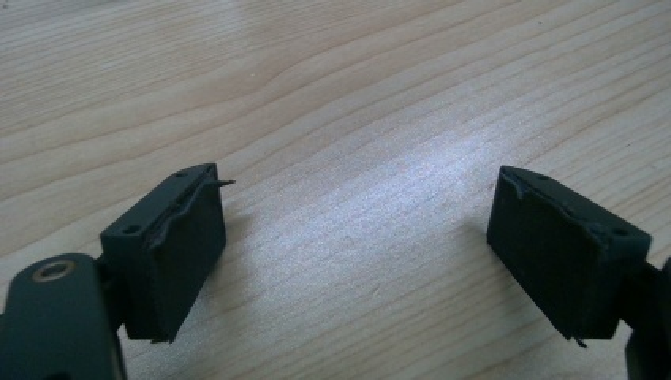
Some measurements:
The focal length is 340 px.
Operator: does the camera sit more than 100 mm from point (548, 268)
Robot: no
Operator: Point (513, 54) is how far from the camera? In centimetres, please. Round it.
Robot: 14 cm
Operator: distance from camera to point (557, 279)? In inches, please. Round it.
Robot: 3 in
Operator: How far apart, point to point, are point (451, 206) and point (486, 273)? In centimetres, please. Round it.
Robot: 2 cm
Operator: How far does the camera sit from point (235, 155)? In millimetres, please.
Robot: 116 mm
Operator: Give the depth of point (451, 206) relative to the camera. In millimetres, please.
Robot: 110 mm
